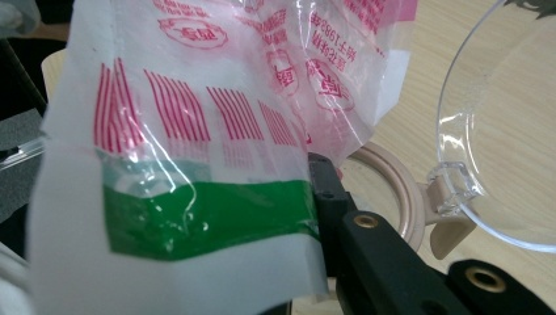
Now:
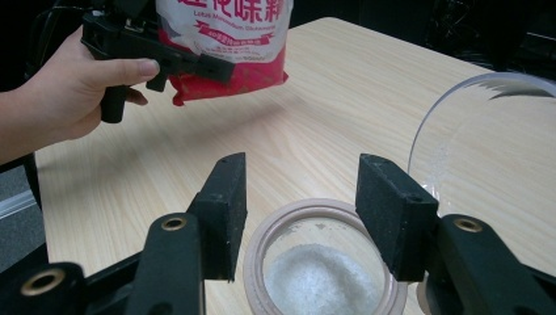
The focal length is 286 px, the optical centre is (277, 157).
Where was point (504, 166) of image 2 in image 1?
[542, 113]
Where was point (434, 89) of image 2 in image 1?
[472, 27]
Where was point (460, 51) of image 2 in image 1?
out of view
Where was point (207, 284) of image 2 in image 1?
hidden
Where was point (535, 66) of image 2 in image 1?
out of view
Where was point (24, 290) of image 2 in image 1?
on the gripper
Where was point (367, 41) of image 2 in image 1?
out of view
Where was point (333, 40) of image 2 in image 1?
out of view
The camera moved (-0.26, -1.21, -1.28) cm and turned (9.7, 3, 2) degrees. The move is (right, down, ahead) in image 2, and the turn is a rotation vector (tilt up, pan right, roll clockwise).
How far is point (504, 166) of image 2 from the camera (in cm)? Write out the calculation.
Match in image 1: (542, 113)
Lens distortion: small
Corrected for the turn = (542, 113) rotated by (-9.7, -3, -2) degrees = (511, 154)
Shift in y = 154 - 166 = -12 px
Pixels from centre = 154 - 157 = -3 px
Depth = (focal length * move down - pixels from centre * move ahead) / shift = (286 * (-1.21) - (-3) * (-1.28)) / (-12) = (-346.06 - 3.84) / (-12) = -349.9 / (-12) = 29.2 cm
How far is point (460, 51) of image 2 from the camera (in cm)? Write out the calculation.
Match in image 1: out of view, so can't triangulate
Estimated depth ~ 165.6 cm
